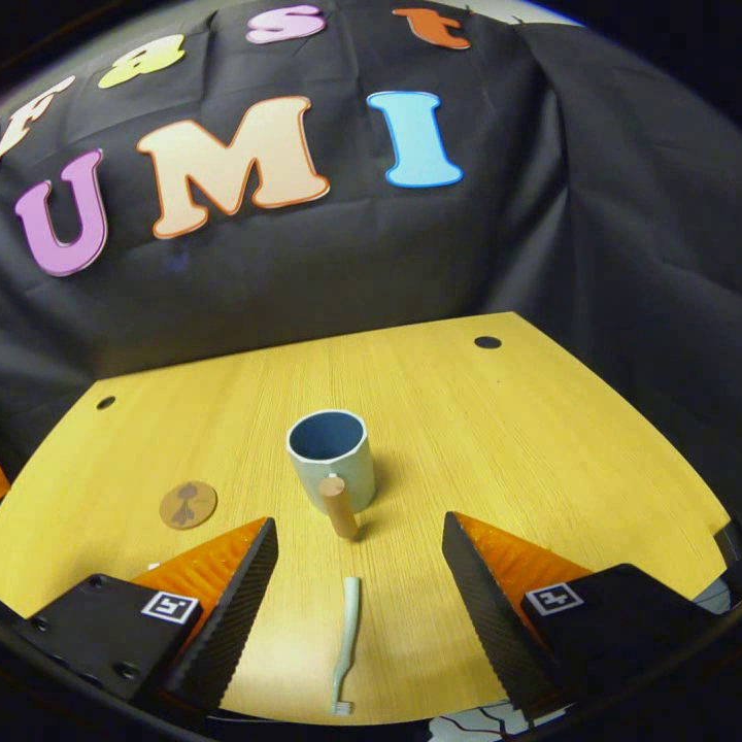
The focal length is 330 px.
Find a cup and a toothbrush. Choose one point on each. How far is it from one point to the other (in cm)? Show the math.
Cup: pixel (327, 441), depth ≈ 34.6 cm
Toothbrush: pixel (349, 580), depth ≈ 24.5 cm
Offset across the image ≈ 13.0 cm
Depth offset = 34.6 − 24.5 = 10.1 cm
Distance = √(offset across the image² + depth offset²) = √(13.0² + 10.1²) = 16.5 cm
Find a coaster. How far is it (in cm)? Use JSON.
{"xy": [189, 503], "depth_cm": 34.9}
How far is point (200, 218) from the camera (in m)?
0.535
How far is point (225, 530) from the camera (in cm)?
31.3
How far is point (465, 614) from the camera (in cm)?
19.6
